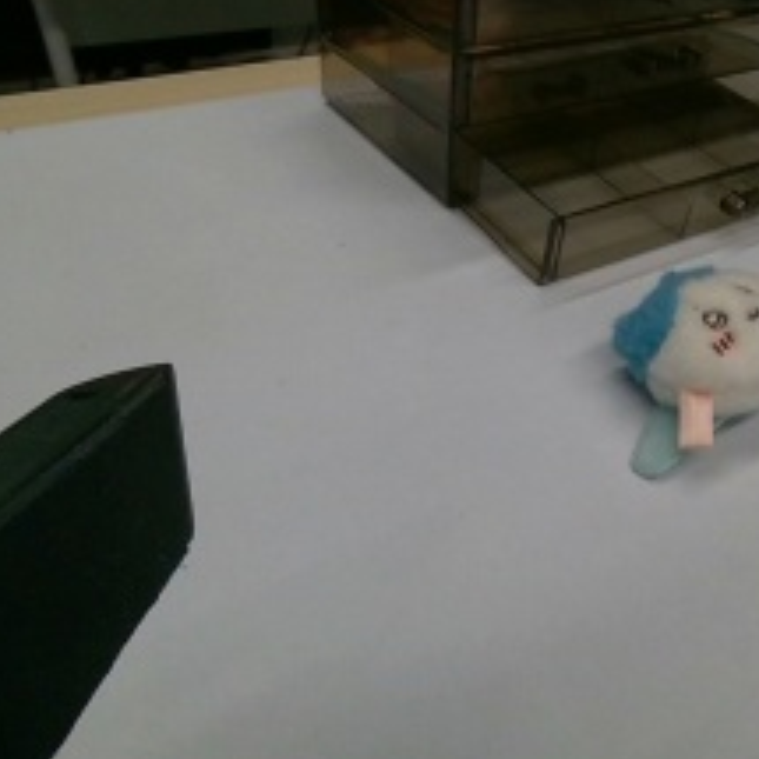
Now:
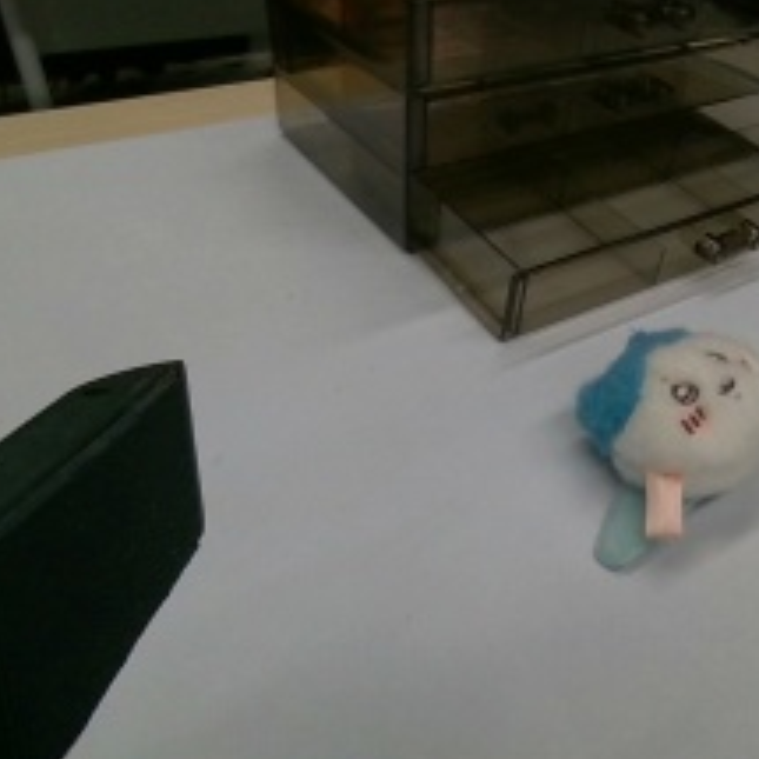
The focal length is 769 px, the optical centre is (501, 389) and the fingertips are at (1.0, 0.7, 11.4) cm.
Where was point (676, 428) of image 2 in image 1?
[707, 350]
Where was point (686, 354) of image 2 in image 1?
[716, 288]
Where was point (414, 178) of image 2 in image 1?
[457, 135]
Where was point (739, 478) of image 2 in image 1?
out of view
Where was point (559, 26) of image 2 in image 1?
out of view
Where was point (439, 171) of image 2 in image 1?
[481, 128]
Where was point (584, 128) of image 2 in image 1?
[616, 93]
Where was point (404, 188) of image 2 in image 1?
[447, 145]
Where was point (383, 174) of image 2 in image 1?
[427, 134]
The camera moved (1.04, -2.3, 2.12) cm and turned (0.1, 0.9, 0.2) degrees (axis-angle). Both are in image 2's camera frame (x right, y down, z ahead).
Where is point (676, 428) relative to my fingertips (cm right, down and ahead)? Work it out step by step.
In image 1: (707, 350)
Lens distortion: small
With the camera's turn undone = (707, 350) rotated by (-0.1, -0.9, -0.2) degrees = (694, 351)
Parallax in y = 351 - 428 = -77 px
Pixels from centre = 351 - 389 = -38 px
Depth = (focal length * move down - pixels from centre * move ahead) / parallax = (769 * (-2.3) - (-38) * 2.12) / (-77) = (-1768.7 - (-80.56)) / (-77) = -1688.14 / (-77) = 21.9 cm
Right of the camera = (x - centre x) * depth / focal length = (676 - 501) * 21.9 / 769 = 5.0 cm
Down from the camera = (y - centre y) * depth / focal length = (428 - 389) * 21.9 / 769 = 1.1 cm
Offset = (right, down, depth) - fingertips = (5.0, 1.1, 21.9) - (1.0, 0.7, 11.4) = (4.0, 0.4, 10.5) cm
Between the fingers? no
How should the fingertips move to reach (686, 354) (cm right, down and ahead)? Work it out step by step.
In image 1: (716, 288)
Lens distortion: small
With the camera's turn undone = (716, 288) rotated by (-0.1, -0.9, -0.2) degrees = (703, 289)
Parallax in y = 289 - 354 = -65 px
Pixels from centre = 289 - 389 = -100 px
Depth = (focal length * move down - pixels from centre * move ahead) / parallax = (769 * (-2.3) - (-100) * 2.12) / (-65) = (-1768.7 - (-212)) / (-65) = -1556.7 / (-65) = 23.9 cm
Right of the camera = (x - centre x) * depth / focal length = (686 - 501) * 23.9 / 769 = 5.7 cm
Down from the camera = (y - centre y) * depth / focal length = (354 - 389) * 23.9 / 769 = -1.1 cm
Offset = (right, down, depth) - fingertips = (5.7, -1.1, 23.9) - (1.0, 0.7, 11.4) = (4.7, -1.8, 12.5) cm
Between the fingers? no
